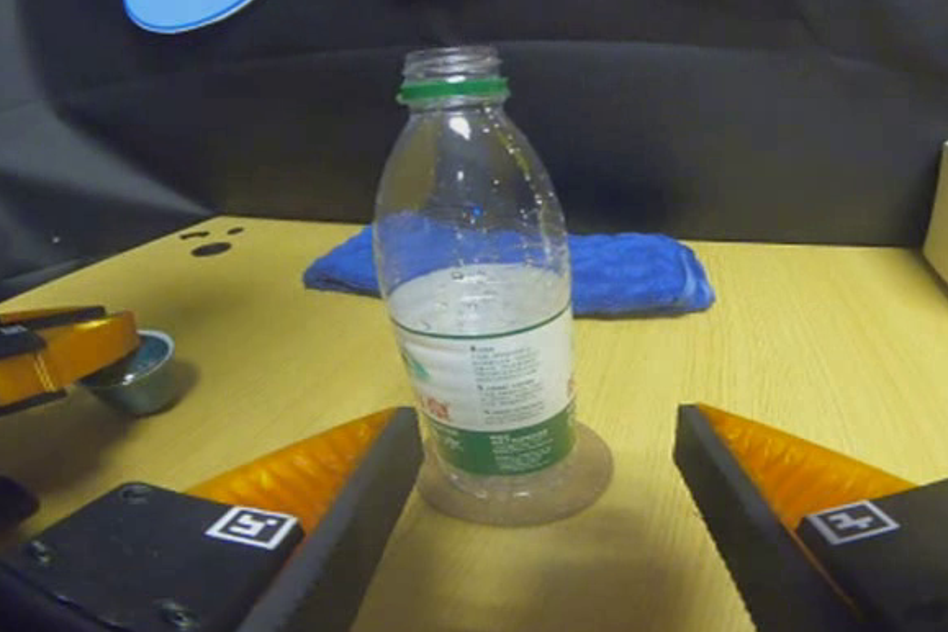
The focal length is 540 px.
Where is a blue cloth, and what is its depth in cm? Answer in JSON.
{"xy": [641, 275], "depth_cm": 43.0}
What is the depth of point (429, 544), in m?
0.21
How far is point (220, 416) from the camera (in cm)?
29.5
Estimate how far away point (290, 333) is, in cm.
40.3
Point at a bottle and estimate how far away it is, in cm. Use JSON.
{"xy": [472, 246], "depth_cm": 15.9}
